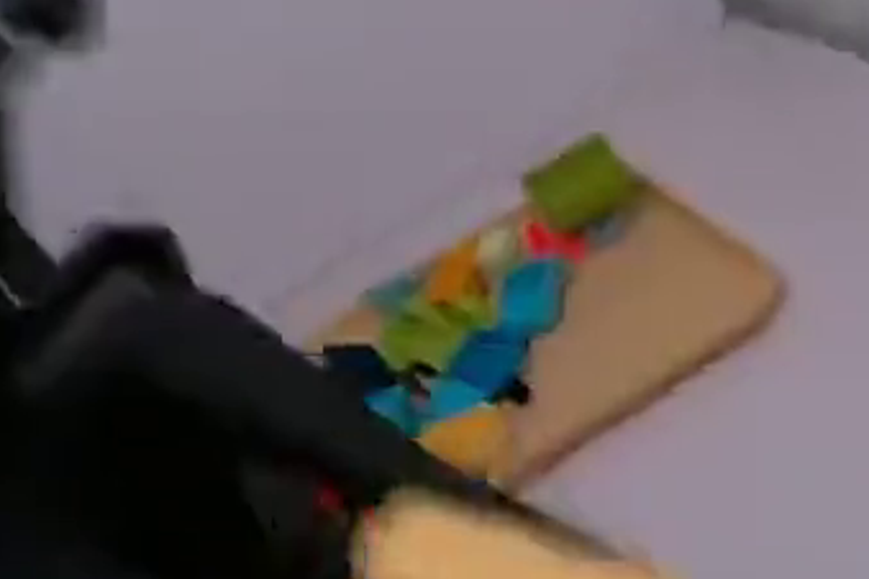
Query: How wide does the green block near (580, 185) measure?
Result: The green block near (580, 185) measures 2.4 inches across.
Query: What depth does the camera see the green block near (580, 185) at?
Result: From where the picture was taken, the green block near (580, 185) is about 25.7 inches away.
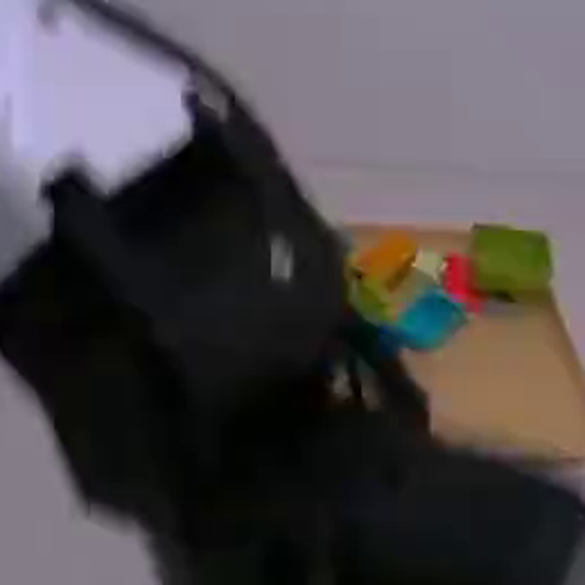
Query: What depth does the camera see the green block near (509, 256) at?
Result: From where the picture was taken, the green block near (509, 256) is about 28.3 inches away.
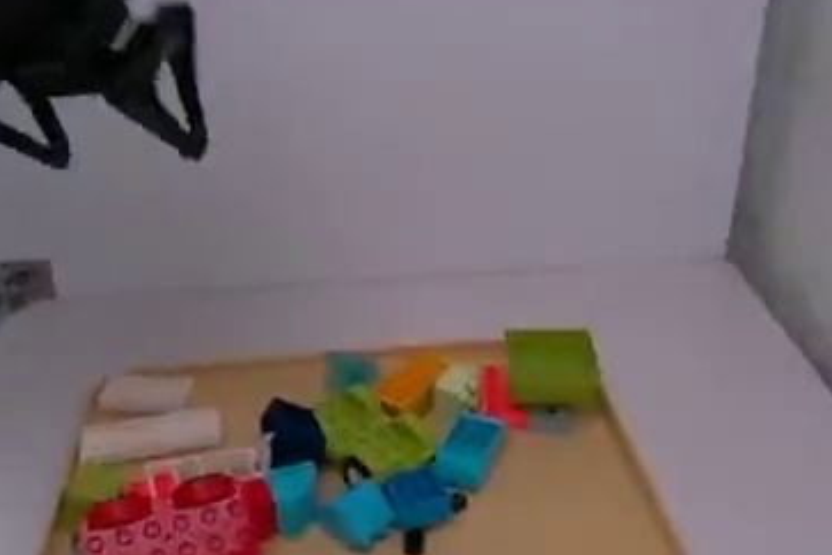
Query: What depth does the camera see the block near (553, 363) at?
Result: From where the picture was taken, the block near (553, 363) is about 25.1 inches away.
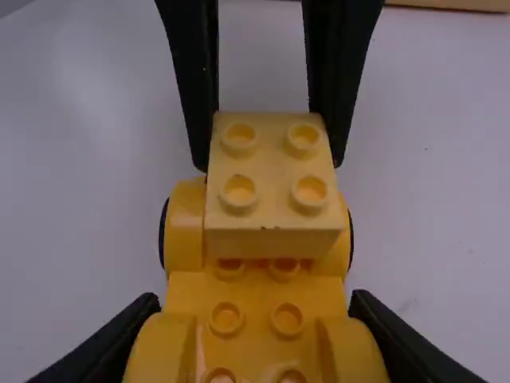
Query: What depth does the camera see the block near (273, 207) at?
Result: From where the picture was taken, the block near (273, 207) is about 3.0 inches away.
